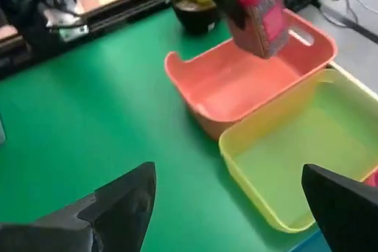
Is the yellow-green plastic bin seen at (316, 138) sitting left or right of the fingertips?
Answer: Right
Give the along-axis distance from the fingertip plane to the yellow-green plastic bin seen at (316, 138). Measure in inches.
Answer: 8 inches
